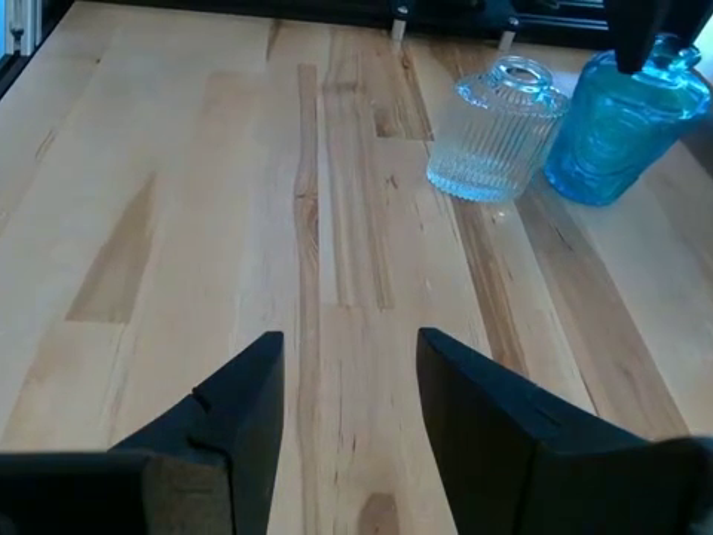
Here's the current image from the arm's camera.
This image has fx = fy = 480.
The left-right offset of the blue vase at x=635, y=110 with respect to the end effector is 17.9 centimeters right.
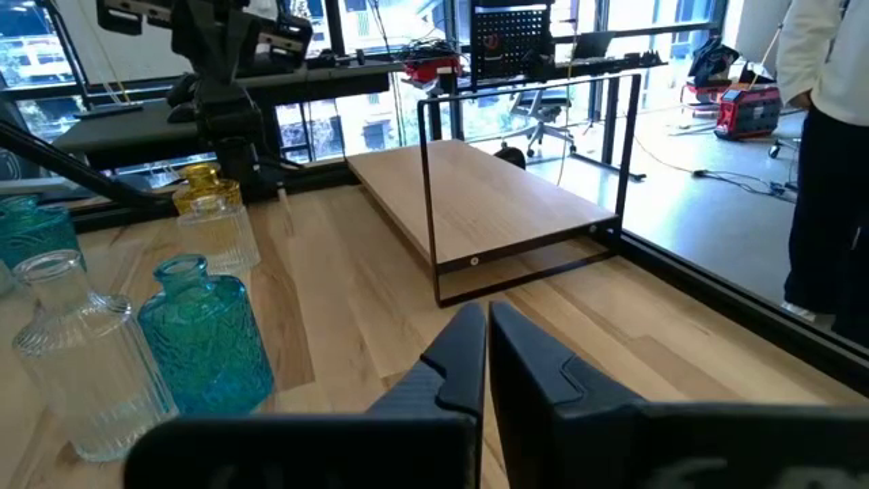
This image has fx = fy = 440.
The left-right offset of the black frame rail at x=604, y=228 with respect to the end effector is 15.4 centimeters right.
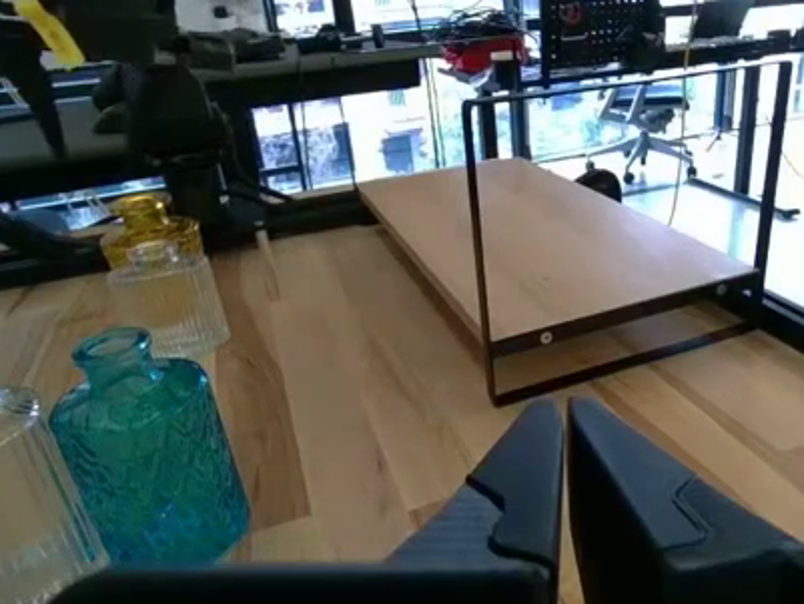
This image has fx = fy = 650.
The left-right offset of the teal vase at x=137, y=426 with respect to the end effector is 15.9 centimeters left.
